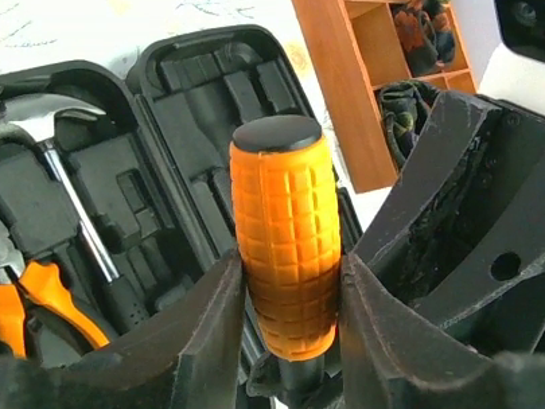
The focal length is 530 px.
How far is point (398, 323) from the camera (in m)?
0.092
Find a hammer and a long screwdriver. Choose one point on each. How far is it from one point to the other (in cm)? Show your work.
Hammer: pixel (23, 119), depth: about 25.9 cm
Long screwdriver: pixel (283, 179), depth: about 11.6 cm
Difference across the image: about 14.0 cm
Depth difference = 25.9 - 11.6 = 14.3 cm
Distance = sqrt(difference across the image^2 + depth difference^2) = sqrt(14.0^2 + 14.3^2) = 20.0 cm
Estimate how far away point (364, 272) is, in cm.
12.4
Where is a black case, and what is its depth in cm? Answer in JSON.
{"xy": [148, 166], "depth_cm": 30.4}
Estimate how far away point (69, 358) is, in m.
0.257
